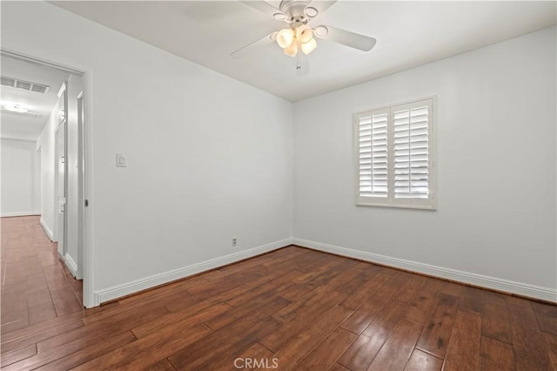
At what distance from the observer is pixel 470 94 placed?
2646mm

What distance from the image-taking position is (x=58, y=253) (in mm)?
3713

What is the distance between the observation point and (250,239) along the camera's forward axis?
366cm

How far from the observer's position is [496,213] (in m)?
2.51

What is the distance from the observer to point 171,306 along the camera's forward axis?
2.18m

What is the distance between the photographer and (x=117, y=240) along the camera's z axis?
7.66 feet

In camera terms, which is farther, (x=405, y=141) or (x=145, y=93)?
(x=405, y=141)

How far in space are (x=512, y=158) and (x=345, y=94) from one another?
84.5 inches

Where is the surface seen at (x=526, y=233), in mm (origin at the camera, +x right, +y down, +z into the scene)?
(2456, 479, 2369)

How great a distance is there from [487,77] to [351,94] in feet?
5.15

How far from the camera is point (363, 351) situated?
159 centimetres

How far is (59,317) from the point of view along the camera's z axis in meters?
2.00

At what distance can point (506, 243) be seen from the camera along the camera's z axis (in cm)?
247

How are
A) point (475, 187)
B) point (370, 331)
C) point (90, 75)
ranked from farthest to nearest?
1. point (475, 187)
2. point (90, 75)
3. point (370, 331)

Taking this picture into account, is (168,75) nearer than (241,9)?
No

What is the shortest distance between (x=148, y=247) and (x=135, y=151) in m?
1.03

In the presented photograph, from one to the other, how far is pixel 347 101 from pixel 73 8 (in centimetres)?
323

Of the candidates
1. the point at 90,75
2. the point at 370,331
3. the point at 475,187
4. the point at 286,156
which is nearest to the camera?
the point at 370,331

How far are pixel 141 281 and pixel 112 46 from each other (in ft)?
7.72

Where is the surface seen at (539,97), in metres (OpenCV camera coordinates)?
(2.50, -0.84, 2.29)

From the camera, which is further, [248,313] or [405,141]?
[405,141]

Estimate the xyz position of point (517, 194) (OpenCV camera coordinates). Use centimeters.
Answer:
(240, 9, 240)

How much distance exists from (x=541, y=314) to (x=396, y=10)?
2.86 metres
